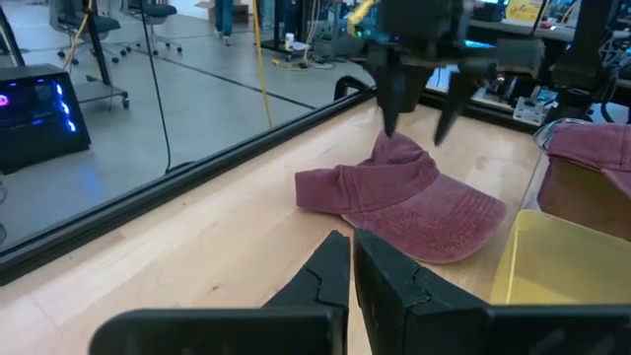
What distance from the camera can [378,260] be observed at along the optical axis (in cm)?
7.9

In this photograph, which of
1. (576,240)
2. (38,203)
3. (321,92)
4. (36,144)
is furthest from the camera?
(321,92)

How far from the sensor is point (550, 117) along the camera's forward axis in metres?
0.61

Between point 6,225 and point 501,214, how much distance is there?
2025mm

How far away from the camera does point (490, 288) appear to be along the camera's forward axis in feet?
0.96

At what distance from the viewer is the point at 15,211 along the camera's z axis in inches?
61.65

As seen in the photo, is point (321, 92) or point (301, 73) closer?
point (321, 92)

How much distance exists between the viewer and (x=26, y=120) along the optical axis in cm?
184.4

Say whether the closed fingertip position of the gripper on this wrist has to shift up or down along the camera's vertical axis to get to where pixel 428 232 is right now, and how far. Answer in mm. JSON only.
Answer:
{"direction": "down", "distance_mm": 30}

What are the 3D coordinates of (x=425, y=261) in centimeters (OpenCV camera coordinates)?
(10.4, 7.8, 30.8)

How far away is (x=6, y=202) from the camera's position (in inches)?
63.66

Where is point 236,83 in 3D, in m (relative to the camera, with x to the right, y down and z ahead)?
(-0.927, -1.101, 3.600)

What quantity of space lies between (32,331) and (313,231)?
232 millimetres

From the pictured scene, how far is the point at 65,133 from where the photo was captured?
6.674ft

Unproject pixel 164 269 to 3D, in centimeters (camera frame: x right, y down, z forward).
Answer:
(-13.4, 7.7, 27.6)

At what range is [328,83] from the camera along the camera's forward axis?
3.94 m

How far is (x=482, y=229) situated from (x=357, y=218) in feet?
0.40

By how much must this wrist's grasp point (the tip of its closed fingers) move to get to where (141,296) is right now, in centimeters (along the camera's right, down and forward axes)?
(-15.1, 7.3, 14.3)

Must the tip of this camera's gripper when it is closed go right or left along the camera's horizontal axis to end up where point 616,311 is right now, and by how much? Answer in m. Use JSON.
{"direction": "right", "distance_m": 0.023}

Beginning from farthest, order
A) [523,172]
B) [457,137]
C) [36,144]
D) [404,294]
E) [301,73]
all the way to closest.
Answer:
[301,73], [36,144], [457,137], [523,172], [404,294]

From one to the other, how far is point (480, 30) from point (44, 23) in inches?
192.13

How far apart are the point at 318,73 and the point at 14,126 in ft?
10.53

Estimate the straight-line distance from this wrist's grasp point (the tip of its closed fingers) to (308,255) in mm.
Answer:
205

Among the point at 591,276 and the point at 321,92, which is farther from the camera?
the point at 321,92

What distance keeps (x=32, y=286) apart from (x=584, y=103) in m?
0.81

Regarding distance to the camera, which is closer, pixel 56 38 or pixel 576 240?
pixel 576 240

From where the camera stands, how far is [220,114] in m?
2.80
